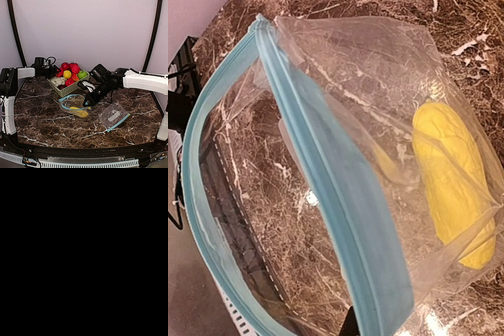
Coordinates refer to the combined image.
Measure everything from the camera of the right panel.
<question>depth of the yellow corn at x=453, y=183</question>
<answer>Around 16.5 cm.</answer>
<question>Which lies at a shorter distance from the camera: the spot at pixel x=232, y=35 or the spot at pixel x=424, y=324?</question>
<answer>The spot at pixel x=424, y=324.</answer>
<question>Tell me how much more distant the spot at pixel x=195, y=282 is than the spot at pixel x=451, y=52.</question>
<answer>Around 17.9 cm.</answer>
